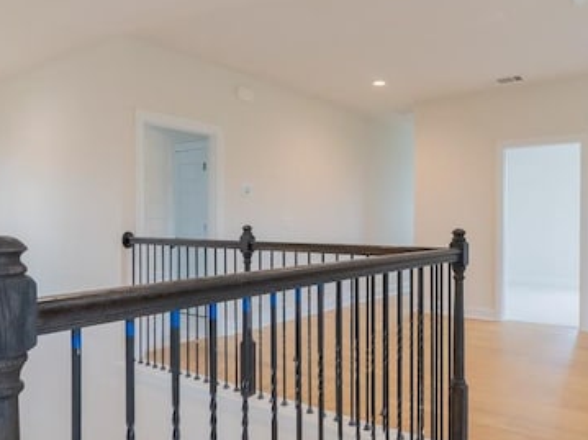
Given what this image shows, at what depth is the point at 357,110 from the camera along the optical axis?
667 cm

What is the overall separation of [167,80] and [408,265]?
331 cm

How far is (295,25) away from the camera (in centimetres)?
379

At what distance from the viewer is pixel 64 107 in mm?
4577

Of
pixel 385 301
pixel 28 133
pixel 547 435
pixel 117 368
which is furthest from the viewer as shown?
pixel 28 133

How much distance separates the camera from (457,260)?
228cm

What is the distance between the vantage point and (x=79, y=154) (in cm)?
441

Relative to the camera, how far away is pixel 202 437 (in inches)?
142

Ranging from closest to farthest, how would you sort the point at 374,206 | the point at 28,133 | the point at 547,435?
the point at 547,435
the point at 28,133
the point at 374,206

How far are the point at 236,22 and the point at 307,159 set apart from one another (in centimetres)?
239

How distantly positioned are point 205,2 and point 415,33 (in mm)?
1580

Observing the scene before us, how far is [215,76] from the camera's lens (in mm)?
4902

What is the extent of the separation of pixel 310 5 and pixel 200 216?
2.59 metres

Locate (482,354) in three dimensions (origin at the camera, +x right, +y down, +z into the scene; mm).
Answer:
(1590, 1130, 4083)

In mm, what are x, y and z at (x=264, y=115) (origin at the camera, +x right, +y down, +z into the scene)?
(-298, -1117, 5408)

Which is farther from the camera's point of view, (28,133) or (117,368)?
(28,133)

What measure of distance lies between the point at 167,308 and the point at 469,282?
5013 mm

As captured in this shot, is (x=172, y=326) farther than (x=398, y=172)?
No

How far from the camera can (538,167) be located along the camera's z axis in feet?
27.8

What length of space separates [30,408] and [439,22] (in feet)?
16.3

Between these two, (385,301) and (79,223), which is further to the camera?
(79,223)

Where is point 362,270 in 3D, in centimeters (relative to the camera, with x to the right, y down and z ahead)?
(23, 17, 165)

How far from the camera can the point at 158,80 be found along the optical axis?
14.5 feet
